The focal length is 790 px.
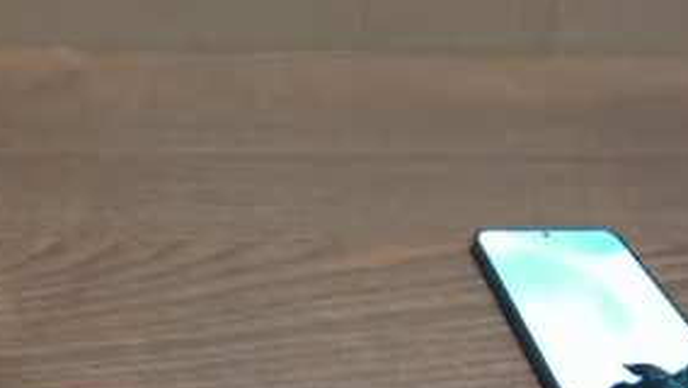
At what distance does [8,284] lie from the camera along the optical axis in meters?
0.350

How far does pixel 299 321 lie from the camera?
1.184 ft

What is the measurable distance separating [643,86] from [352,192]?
0.282m

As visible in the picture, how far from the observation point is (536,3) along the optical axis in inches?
25.46

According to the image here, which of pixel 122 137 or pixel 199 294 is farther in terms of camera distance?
pixel 122 137

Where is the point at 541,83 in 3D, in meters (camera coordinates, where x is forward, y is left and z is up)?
(0.614, -0.140, 0.081)

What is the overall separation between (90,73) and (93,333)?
0.882 feet

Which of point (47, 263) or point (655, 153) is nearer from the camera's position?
point (47, 263)

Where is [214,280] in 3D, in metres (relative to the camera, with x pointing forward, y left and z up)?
(0.376, 0.063, -0.041)

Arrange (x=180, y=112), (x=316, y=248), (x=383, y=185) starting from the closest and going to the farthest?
(x=316, y=248) < (x=383, y=185) < (x=180, y=112)

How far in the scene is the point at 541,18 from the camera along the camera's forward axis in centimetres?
65.4

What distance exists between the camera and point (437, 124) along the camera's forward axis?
1.769 ft

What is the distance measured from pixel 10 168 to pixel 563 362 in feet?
0.990

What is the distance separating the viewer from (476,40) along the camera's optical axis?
2.141 feet

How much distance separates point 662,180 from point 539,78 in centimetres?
13.9

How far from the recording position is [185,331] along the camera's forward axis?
34.4cm

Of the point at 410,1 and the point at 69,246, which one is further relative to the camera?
the point at 410,1

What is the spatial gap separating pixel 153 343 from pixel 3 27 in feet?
1.146

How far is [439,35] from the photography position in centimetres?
64.4

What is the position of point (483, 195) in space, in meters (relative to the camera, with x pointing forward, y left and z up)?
(0.472, -0.076, 0.000)

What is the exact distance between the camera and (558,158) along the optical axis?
51.9 cm

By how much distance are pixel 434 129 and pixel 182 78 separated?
178 millimetres

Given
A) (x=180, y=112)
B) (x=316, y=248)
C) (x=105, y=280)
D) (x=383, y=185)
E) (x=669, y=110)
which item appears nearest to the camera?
(x=105, y=280)
